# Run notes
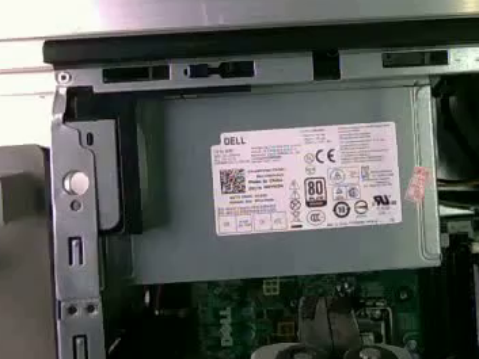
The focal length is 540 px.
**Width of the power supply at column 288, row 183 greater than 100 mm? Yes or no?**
no

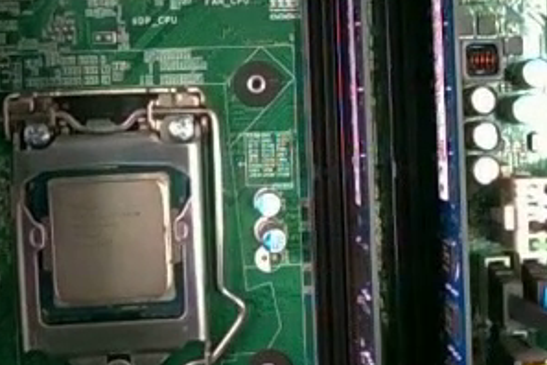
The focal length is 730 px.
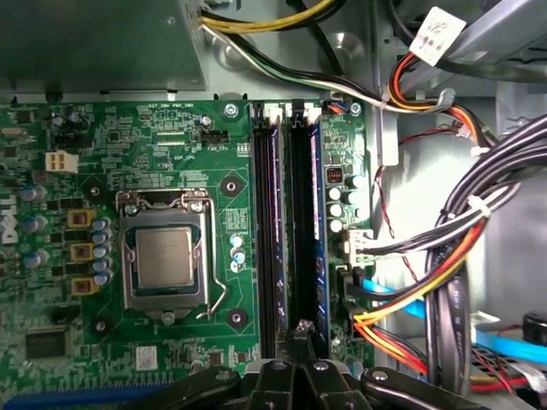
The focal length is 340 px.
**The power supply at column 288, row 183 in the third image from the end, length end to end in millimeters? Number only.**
112

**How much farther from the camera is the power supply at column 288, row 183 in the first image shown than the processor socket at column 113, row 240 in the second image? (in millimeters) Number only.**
41

